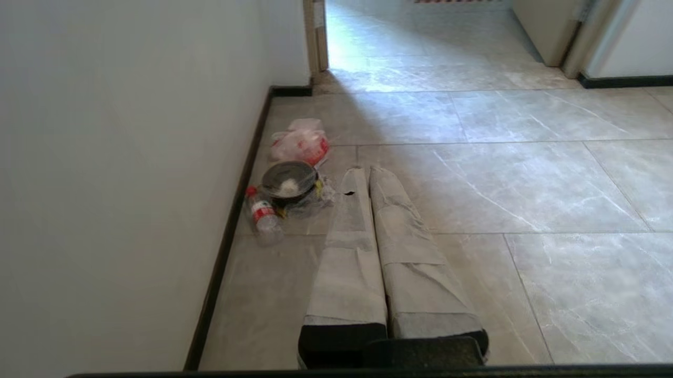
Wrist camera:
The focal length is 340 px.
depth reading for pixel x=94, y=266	467 millimetres
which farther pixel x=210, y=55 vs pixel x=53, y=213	pixel x=210, y=55
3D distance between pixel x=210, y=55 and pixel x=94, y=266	589 millimetres
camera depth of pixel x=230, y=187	1005 millimetres
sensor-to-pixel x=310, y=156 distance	1121 millimetres
